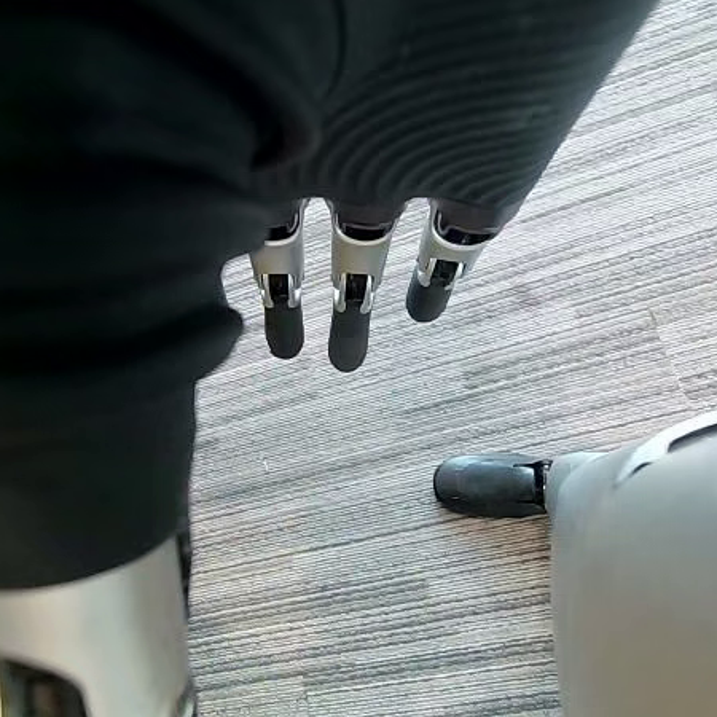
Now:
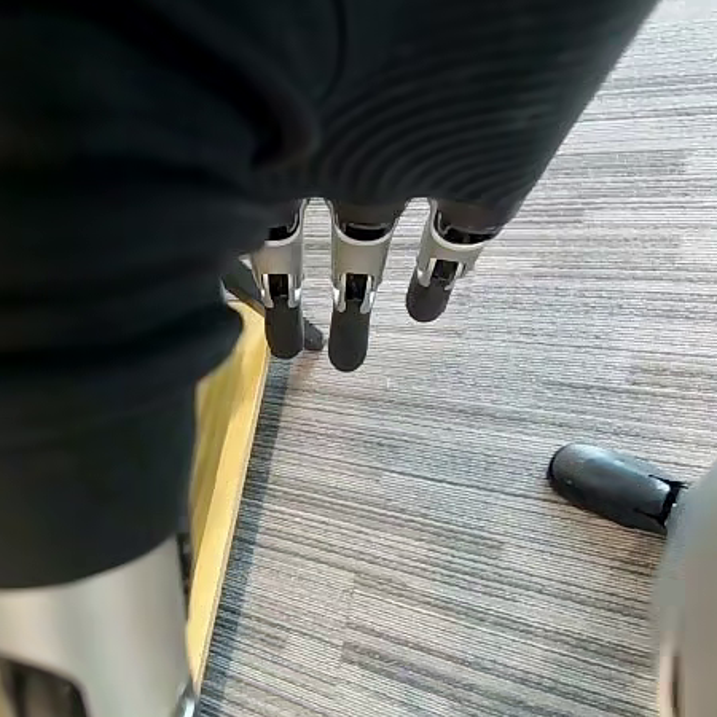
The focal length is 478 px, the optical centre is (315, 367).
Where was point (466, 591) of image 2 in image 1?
[411, 644]
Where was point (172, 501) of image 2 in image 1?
on the gripper
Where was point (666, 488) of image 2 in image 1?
[531, 471]
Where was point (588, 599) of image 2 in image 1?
[516, 601]
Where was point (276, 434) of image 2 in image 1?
hidden
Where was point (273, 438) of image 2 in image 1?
hidden
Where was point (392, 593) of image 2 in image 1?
[345, 679]
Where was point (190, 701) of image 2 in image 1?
on the gripper
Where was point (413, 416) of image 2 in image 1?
[301, 489]
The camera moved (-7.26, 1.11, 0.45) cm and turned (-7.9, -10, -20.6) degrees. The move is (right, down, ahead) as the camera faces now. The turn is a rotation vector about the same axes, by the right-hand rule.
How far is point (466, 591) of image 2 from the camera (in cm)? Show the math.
In image 1: (411, 644)
Lens distortion: small
Corrected for the turn = (411, 644) rotated by (7.9, 10, 20.6) degrees = (399, 599)
Parallax in x = 399 − 466 = -67 px
Pixels from centre = 399 − 315 = 84 px
Depth = (focal length × move right − pixels from centre × move ahead) / parallax = (478 × (-7.26) − 84 × 0.45) / (-67) = (-3470.28 − 37.8) / (-67) = -3508.08 / (-67) = 52.4 cm
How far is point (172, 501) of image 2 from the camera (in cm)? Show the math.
In image 1: it moves with the camera, so can't triangulate
Depth by eye ≈ 6.2 cm
